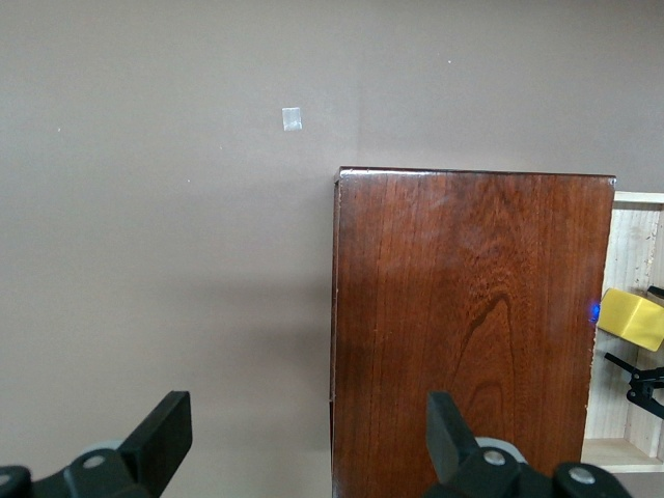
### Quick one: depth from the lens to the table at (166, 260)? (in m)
0.573 metres from the camera.

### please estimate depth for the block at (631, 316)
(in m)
Around 0.437 metres.

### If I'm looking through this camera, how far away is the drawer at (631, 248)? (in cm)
It's about 47.7 centimetres away.

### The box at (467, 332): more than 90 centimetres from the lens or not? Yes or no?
No

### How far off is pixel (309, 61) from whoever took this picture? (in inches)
It's 21.3 inches away.

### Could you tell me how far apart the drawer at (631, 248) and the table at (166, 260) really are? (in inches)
Roughly 23.8 inches in a straight line.

